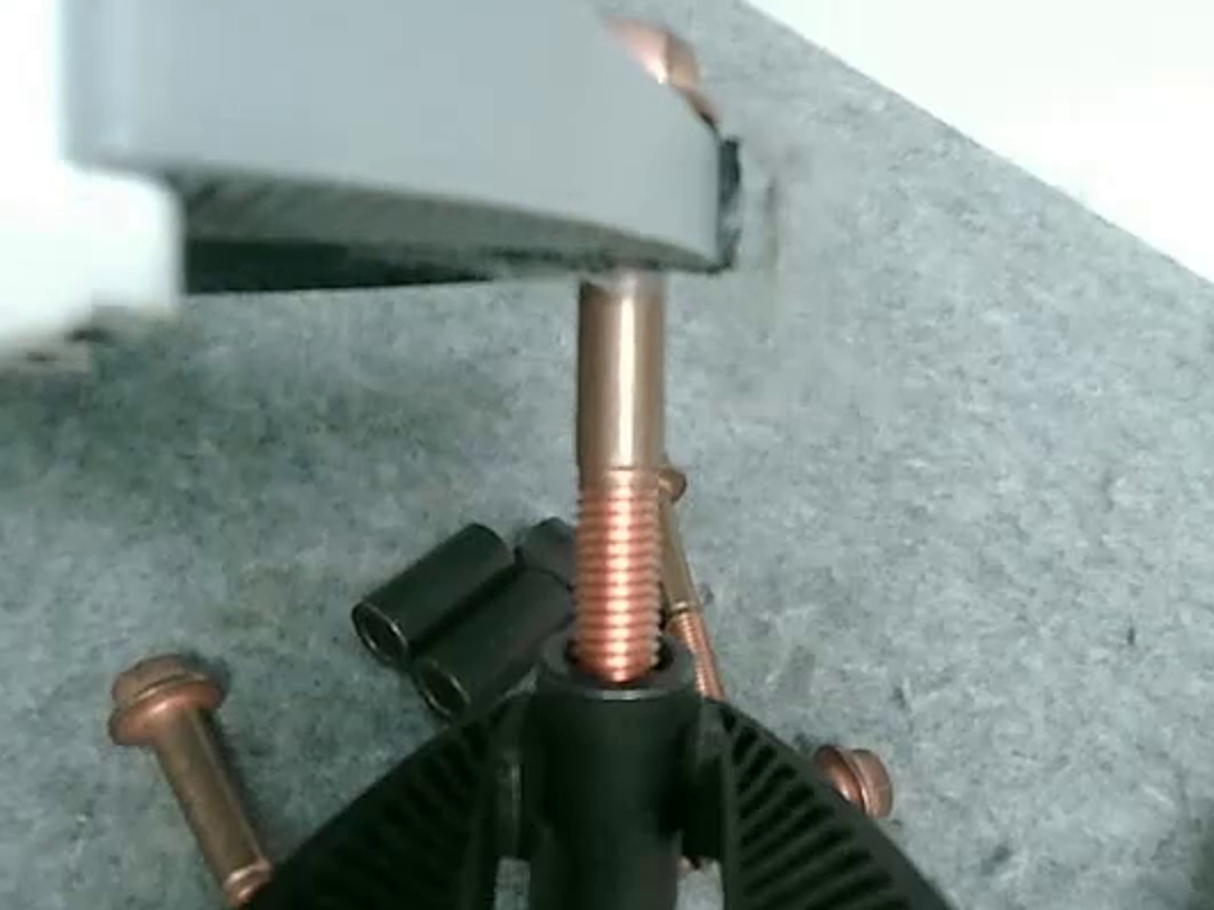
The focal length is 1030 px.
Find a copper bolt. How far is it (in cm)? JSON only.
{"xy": [165, 698], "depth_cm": 18.9}
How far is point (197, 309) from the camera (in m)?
0.273
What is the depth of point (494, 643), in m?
0.212
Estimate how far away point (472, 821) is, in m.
0.100
